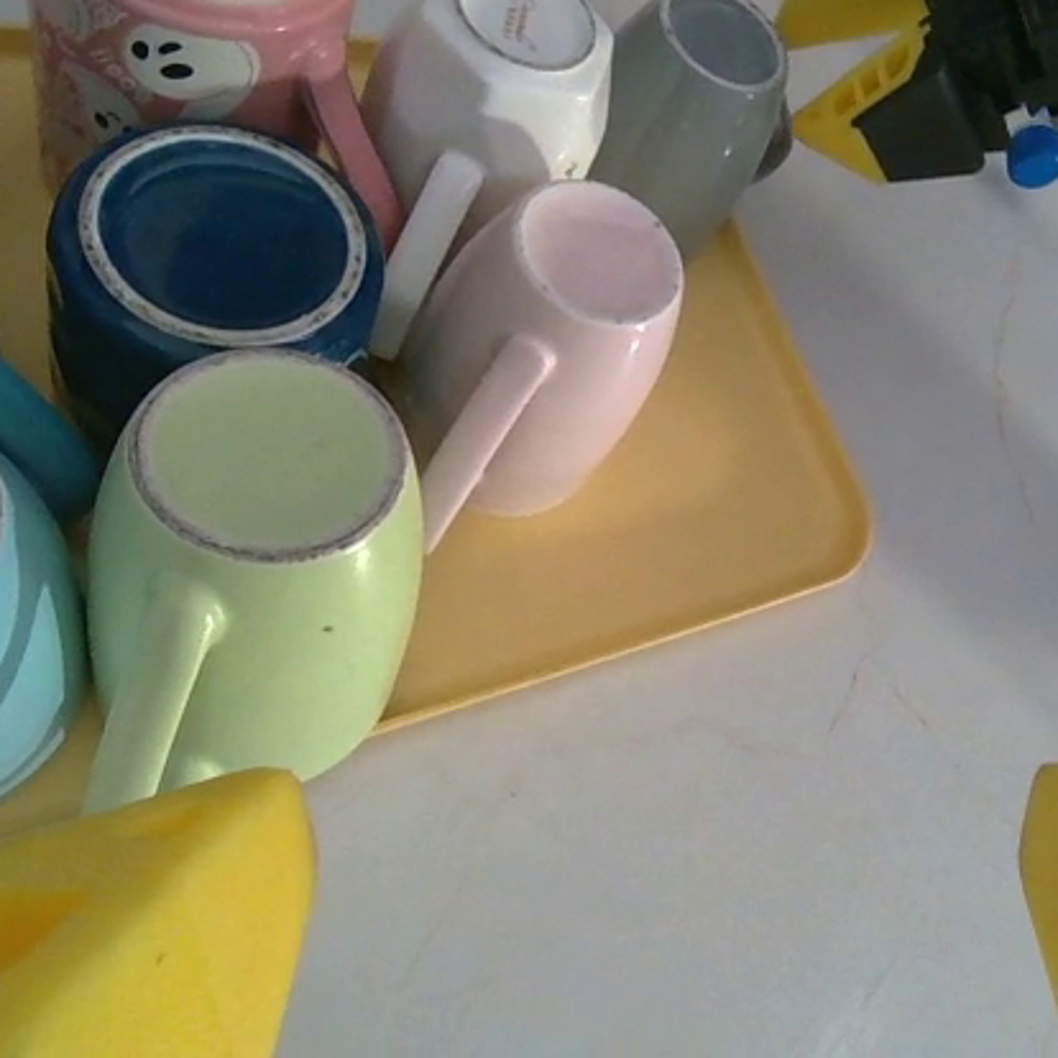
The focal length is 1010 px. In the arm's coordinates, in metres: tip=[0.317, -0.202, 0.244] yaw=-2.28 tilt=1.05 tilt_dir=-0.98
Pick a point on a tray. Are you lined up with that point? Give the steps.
Tray: pixel (701, 548)
Where the gripper would land if lowered vertically: (320, 965)
Offset right in the picture ≈ 0.117 m
Offset up in the picture ≈ 0.144 m
Picture right, in the arm's axes = (cos(yaw), sin(yaw)) = (cos(-2.28), sin(-2.28)) = (-0.651, -0.759)
Picture up, in the arm's axes = (-sin(yaw), cos(yaw)) = (0.759, -0.651)
Move = offset right × picture right + offset up × picture up = 0.117 × (-0.651, -0.759) + 0.144 × (0.759, -0.651) = (0.033, -0.183) m
Goal = tip + move = (0.317, -0.202) + (0.033, -0.183) = (0.350, -0.385) m
Length of the move = √(0.033² + (-0.183)²) = 0.186 m
Lined up (within 0.02 m)? 0.186 ≥ 0.02, so no
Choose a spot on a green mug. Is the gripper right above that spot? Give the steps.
Green mug: pixel (254, 522)
Where the gripper would land if lowered vertically: (320, 965)
Offset right in the picture ≈ -0.040 m
Offset up in the picture ≈ 0.073 m
Picture right, in the arm's axes = (cos(yaw), sin(yaw)) = (cos(-2.28), sin(-2.28)) = (-0.651, -0.759)
Picture up, in the arm's axes = (-sin(yaw), cos(yaw)) = (0.759, -0.651)
Move = offset right × picture right + offset up × picture up = -0.040 × (-0.651, -0.759) + 0.073 × (0.759, -0.651) = (0.081, -0.017) m
Goal = tip + move = (0.317, -0.202) + (0.081, -0.017) = (0.398, -0.219) m
Length of the move = √(0.081² + (-0.017)²) = 0.083 m
Lined up (within 0.02 m)? 0.083 ≥ 0.02, so no
